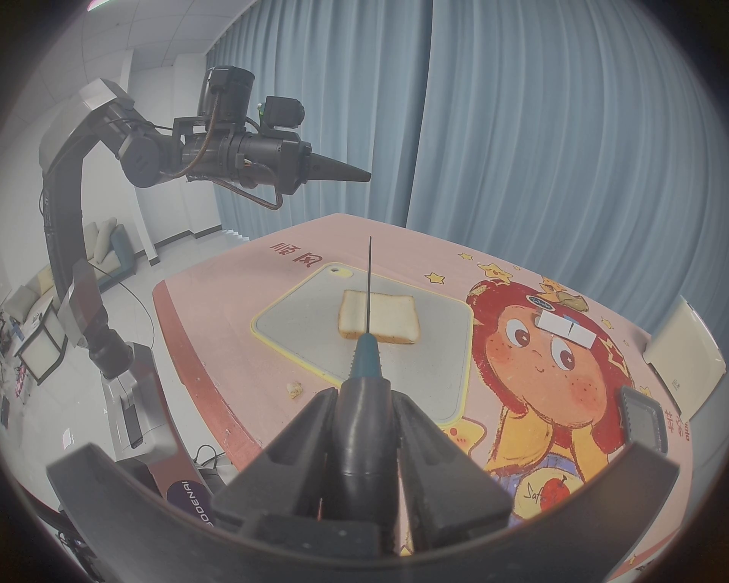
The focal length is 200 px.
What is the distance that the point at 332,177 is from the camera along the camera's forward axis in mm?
200

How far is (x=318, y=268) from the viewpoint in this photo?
0.346m

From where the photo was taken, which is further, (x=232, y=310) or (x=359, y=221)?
(x=359, y=221)

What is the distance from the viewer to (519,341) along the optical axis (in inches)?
8.89

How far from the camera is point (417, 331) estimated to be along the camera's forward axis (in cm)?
22.0

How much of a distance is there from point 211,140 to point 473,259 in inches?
20.14

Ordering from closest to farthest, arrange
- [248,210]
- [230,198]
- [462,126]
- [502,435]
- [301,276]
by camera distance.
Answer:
[502,435], [301,276], [462,126], [248,210], [230,198]

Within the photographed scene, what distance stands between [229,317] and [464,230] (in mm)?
1038

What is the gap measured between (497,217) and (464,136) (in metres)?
0.402

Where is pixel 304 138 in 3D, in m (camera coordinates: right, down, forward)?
(-0.406, -1.050, 1.114)

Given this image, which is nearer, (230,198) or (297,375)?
(297,375)

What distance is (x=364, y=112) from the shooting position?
84.6cm

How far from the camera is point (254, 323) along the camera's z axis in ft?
0.755

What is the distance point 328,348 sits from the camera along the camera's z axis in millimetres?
208

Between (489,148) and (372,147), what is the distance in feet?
1.922

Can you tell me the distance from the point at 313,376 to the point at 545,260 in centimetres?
106.5

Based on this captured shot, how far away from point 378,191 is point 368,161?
0.596ft

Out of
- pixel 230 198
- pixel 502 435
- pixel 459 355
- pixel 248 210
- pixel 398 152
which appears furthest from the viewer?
pixel 230 198

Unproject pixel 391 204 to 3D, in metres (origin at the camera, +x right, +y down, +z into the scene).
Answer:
(0.150, -0.468, 1.008)

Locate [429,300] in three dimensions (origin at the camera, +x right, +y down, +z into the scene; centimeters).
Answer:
(9.9, 1.4, 28.7)

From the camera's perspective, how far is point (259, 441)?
0.125 metres

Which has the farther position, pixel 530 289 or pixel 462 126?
pixel 462 126

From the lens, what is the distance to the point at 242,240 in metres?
2.297
